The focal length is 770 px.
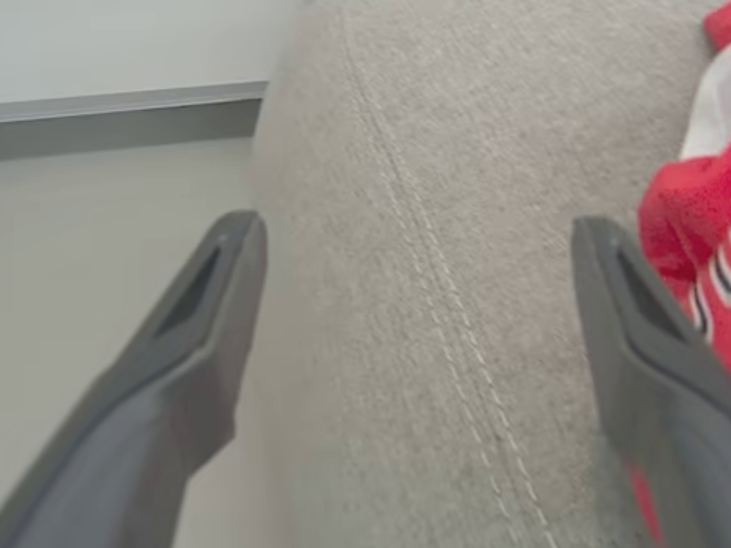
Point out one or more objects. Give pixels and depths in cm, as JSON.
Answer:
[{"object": "seat", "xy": [454, 268], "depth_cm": 24.0}]

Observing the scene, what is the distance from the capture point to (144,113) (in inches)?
30.26

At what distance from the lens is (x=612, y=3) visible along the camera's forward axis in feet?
0.983

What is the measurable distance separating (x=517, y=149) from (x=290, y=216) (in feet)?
0.354

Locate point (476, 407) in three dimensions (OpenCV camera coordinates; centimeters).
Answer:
(3.0, 3.6, 21.5)

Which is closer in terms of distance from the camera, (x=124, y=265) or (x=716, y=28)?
(x=716, y=28)

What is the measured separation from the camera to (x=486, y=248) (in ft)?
0.781

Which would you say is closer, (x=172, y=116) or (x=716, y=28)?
(x=716, y=28)

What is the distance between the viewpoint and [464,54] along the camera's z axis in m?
0.292

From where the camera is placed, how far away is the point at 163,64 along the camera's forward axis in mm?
666

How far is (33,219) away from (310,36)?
0.417 m

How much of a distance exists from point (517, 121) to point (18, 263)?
0.512 m

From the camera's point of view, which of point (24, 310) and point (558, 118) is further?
point (24, 310)

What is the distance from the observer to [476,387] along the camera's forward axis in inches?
8.57

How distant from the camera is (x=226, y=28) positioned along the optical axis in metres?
0.653

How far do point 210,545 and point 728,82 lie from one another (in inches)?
16.45

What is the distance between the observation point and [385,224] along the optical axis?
0.871ft

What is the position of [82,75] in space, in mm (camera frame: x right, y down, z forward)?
(-246, -172, 657)
